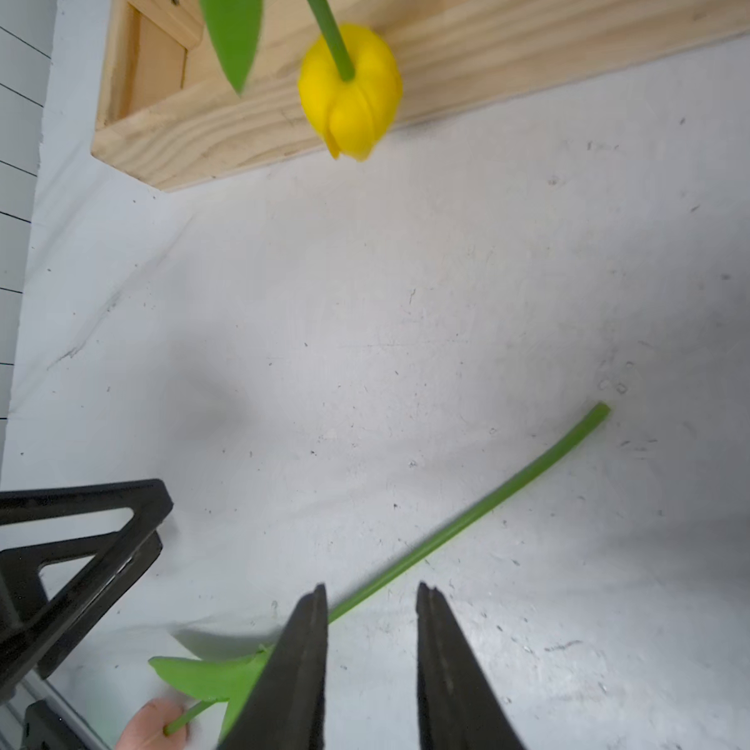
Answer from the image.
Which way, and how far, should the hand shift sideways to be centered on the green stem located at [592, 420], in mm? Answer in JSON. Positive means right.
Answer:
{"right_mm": 79}
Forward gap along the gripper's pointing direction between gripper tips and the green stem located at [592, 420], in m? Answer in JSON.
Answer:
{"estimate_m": 0.066}
